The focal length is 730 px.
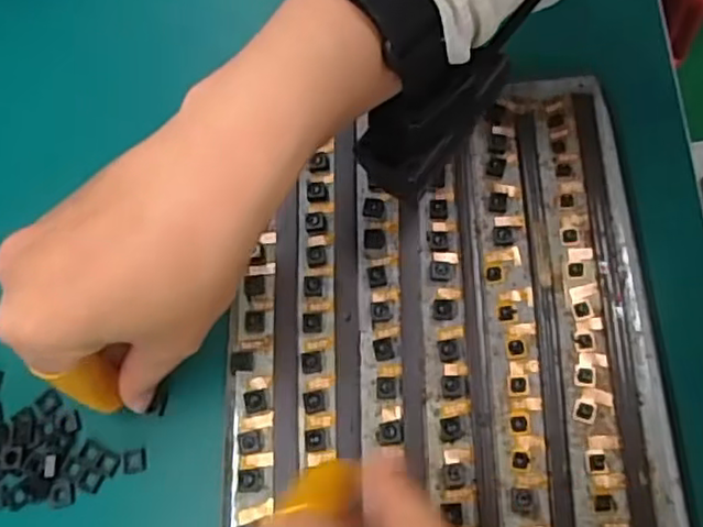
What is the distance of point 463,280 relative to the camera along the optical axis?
0.323 meters

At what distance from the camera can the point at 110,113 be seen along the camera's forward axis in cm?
43.2

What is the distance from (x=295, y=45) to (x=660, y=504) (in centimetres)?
22.2

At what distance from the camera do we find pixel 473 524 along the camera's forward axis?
293mm

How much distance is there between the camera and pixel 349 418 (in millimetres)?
312

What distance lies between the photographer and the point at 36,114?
1.451 ft

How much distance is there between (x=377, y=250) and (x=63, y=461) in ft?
0.520

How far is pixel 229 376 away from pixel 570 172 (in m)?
0.180

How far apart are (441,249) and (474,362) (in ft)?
0.172

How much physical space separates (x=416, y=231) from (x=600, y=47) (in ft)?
0.415

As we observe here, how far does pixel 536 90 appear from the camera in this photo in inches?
13.71

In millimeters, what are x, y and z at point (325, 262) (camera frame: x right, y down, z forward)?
(-11, -2, 334)

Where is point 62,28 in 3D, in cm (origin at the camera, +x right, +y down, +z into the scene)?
(-16.7, -13.8, 42.4)

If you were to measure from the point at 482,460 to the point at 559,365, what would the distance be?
0.167 ft

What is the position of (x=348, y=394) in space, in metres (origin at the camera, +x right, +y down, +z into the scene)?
(0.000, 0.054, 0.315)

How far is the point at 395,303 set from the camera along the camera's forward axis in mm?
325

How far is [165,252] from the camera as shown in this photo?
0.236 metres

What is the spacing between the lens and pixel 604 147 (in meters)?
0.336
